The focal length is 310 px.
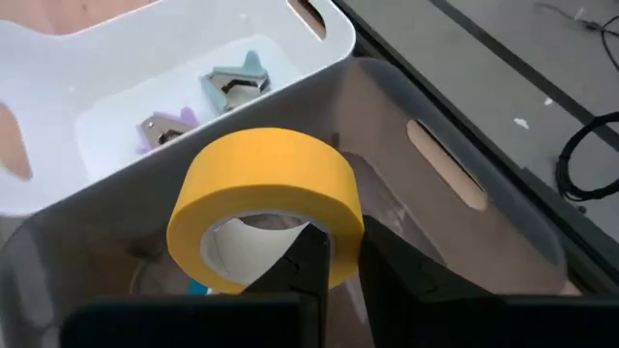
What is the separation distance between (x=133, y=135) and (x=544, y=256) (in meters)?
0.266

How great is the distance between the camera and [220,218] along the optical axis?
80 mm

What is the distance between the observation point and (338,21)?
180 millimetres

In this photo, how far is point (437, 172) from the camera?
0.178m

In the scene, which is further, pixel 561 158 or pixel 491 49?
pixel 491 49

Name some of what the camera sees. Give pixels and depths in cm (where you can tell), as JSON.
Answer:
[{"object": "yellow tape roll", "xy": [266, 209], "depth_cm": 7.9}, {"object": "dark see-through bin", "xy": [436, 174]}]

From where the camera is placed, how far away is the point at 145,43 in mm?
230

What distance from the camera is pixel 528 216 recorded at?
0.495 ft

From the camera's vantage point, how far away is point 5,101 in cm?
17.4

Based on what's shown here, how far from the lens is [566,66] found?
1386mm

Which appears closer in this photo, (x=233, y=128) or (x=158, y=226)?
(x=233, y=128)

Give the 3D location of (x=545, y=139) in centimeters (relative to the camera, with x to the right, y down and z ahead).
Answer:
(92.6, -14.1, 122.1)

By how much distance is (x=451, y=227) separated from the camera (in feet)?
0.637

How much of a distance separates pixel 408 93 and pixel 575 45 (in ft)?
5.977

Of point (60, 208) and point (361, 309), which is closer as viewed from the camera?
point (60, 208)

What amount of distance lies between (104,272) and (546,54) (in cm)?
183.3

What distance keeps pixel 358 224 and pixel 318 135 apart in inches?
5.35

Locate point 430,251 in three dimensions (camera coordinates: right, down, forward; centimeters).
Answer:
(7.5, 4.8, 19.5)
